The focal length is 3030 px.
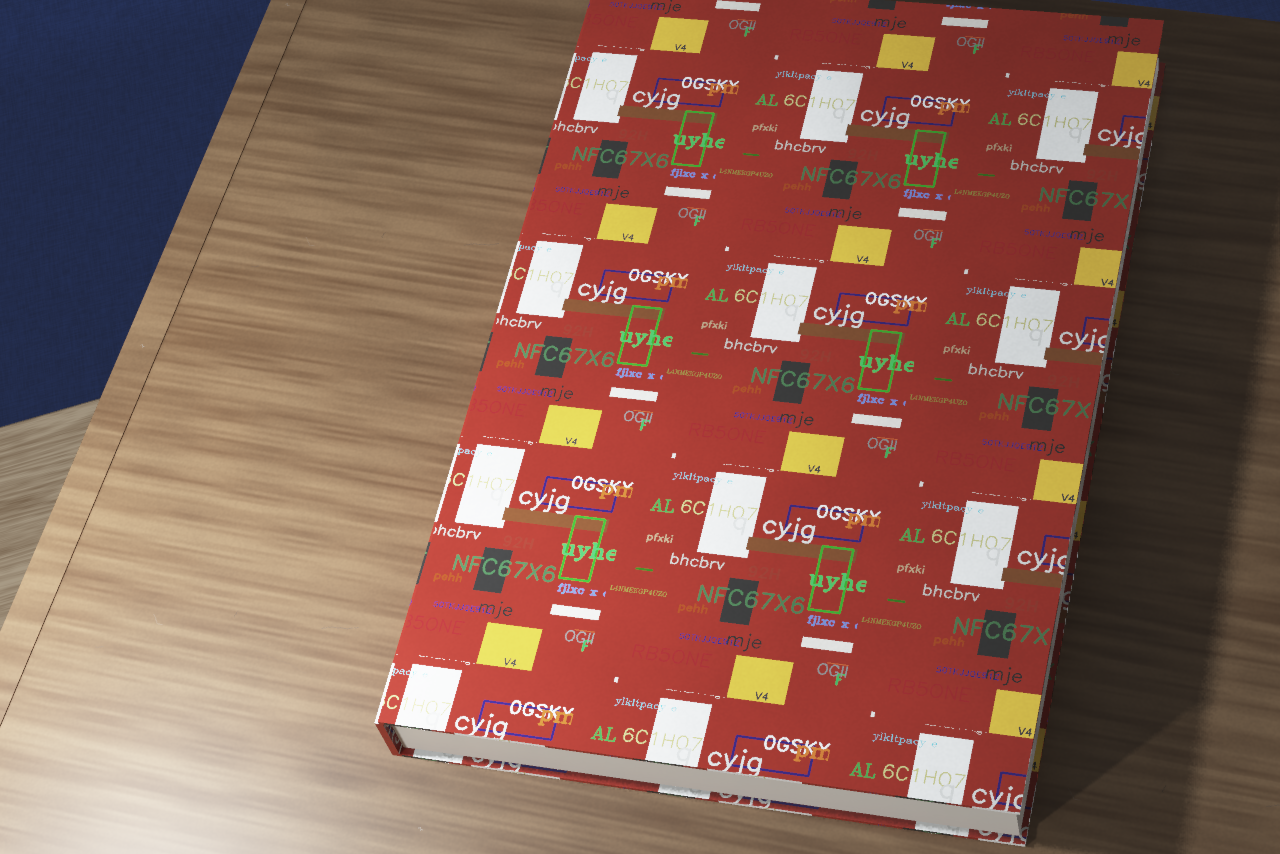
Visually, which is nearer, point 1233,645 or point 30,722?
point 1233,645

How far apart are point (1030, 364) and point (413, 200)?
0.18m

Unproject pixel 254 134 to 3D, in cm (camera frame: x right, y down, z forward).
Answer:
(-10.5, -7.9, 82.3)

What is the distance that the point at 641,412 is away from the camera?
733 millimetres

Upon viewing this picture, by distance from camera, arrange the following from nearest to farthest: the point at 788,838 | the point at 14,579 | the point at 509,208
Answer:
the point at 788,838, the point at 509,208, the point at 14,579

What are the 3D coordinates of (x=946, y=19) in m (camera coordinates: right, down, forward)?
(0.079, -0.105, 0.779)

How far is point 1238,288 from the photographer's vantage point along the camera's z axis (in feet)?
2.44

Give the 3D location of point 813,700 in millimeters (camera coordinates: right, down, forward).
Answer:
(39, 62, 685)

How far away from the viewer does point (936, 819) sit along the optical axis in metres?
0.68

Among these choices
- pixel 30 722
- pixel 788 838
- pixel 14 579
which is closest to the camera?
pixel 788 838

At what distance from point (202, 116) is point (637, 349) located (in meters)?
1.85

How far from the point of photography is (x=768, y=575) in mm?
703

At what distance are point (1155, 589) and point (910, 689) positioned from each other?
0.07 meters

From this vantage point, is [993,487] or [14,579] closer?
[993,487]

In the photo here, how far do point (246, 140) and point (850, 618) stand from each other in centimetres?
23.5

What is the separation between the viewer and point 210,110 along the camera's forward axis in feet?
8.36

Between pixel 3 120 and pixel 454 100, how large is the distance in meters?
1.84

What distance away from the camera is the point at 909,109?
0.77 m

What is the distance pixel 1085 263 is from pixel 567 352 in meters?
0.13

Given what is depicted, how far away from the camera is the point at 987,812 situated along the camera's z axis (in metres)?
0.67

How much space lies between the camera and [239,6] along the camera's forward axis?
260.2 cm

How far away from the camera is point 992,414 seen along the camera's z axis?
715 mm
